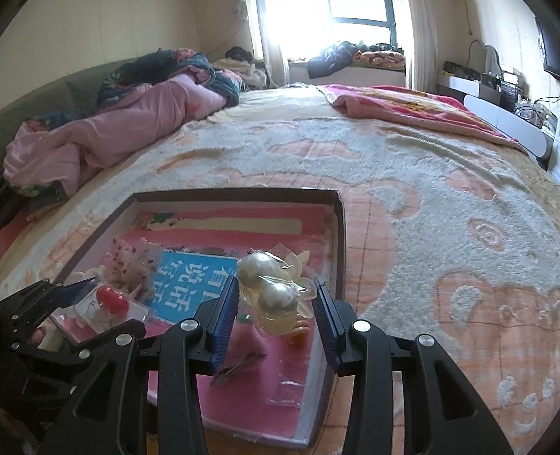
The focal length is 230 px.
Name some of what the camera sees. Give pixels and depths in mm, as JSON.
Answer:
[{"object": "patterned bedspread", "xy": [442, 214], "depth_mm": 233}]

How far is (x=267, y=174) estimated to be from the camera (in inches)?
13.88

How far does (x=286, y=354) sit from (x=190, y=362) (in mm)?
93

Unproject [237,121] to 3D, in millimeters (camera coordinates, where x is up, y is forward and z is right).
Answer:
(353, 682, -142)

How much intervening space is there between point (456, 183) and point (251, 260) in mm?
360

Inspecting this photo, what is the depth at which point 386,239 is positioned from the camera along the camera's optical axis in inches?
8.51

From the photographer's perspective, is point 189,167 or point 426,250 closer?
point 426,250

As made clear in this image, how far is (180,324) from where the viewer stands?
7.4cm

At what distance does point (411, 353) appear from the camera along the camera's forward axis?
6.3 centimetres

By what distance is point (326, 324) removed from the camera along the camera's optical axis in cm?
8.4

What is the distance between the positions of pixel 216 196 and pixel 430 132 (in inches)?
22.53

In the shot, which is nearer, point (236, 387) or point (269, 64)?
point (236, 387)

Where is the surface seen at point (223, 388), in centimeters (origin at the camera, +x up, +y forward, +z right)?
(-10.9, 12.0, -3.7)

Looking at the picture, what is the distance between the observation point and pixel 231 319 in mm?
93

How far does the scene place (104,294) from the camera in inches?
4.75

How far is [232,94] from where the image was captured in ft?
3.186

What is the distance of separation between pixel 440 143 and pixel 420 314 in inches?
17.70

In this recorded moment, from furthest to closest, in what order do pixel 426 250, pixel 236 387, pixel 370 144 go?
pixel 370 144 → pixel 426 250 → pixel 236 387
